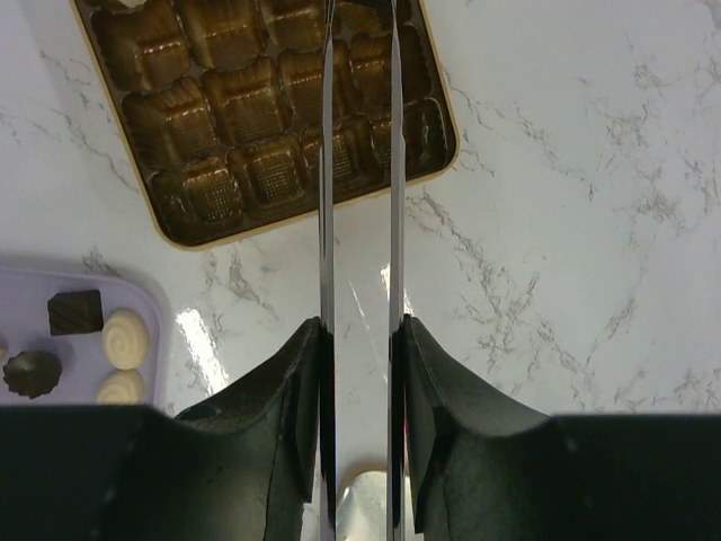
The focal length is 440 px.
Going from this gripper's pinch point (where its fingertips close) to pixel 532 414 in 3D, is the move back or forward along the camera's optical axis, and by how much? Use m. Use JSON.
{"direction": "back", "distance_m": 0.076}

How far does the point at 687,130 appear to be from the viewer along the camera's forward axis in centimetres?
35.8

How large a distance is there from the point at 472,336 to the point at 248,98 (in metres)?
0.23

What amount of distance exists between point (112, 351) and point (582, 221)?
1.157ft

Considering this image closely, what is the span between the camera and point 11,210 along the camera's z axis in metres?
0.27

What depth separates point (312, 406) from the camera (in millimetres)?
110

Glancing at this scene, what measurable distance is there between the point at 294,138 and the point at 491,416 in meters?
0.25

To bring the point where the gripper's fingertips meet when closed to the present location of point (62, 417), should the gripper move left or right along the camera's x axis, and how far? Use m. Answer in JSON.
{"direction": "left", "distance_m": 0.022}

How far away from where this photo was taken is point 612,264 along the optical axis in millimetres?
357

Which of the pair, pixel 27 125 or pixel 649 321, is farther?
pixel 649 321

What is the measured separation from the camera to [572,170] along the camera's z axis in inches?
13.46

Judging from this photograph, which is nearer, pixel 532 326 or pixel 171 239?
pixel 171 239

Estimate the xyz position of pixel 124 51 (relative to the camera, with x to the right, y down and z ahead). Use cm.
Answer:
(-14.0, -12.8, 25.3)

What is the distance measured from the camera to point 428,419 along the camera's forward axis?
8.5 cm

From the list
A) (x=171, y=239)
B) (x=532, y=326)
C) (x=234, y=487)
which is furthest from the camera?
(x=532, y=326)

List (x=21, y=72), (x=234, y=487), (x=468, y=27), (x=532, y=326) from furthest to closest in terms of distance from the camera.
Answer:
1. (x=532, y=326)
2. (x=468, y=27)
3. (x=21, y=72)
4. (x=234, y=487)

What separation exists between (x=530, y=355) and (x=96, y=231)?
0.33 metres

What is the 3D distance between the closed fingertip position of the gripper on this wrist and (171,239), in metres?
0.14

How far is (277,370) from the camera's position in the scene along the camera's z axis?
97 mm

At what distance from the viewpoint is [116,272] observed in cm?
28.8

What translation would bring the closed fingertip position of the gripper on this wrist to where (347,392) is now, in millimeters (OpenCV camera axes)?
(-13, 70, 177)

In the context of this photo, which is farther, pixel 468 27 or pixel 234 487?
pixel 468 27

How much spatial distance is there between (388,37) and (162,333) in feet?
0.78

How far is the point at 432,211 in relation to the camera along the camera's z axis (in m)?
0.32

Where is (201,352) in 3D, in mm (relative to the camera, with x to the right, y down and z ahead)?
(-114, 55, 304)

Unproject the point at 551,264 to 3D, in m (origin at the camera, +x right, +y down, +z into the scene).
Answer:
(0.145, -0.006, 0.347)

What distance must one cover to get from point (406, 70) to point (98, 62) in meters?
0.17
